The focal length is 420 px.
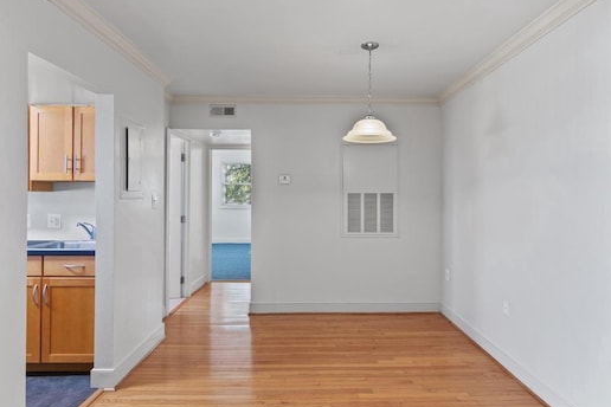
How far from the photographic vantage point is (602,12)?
2.20m

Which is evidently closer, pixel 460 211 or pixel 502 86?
pixel 502 86

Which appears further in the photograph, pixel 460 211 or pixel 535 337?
pixel 460 211

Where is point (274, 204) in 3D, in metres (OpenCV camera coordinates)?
(-0.37, 0.00, 4.95)

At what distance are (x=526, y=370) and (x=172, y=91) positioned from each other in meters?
4.26

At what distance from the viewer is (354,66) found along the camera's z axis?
3.75m

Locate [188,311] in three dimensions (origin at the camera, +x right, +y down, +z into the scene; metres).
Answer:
(-1.38, 1.28, 5.07)

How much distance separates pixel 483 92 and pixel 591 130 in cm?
152

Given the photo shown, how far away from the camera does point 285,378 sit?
3241mm

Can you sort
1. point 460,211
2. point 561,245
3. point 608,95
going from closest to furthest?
point 608,95
point 561,245
point 460,211

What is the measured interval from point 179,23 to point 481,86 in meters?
2.61

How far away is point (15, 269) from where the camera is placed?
6.63 ft

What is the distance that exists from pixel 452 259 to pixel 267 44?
2.96 metres

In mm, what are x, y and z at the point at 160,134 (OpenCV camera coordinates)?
(-1384, -663, 4039)

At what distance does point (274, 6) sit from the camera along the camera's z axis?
2544mm

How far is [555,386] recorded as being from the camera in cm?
267

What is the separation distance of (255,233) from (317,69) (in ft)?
6.74

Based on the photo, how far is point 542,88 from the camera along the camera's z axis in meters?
2.75

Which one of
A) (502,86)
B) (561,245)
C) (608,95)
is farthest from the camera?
(502,86)

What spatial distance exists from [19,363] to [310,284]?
3.25 metres

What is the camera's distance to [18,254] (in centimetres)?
204

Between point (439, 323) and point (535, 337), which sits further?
point (439, 323)

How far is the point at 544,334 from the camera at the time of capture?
278cm
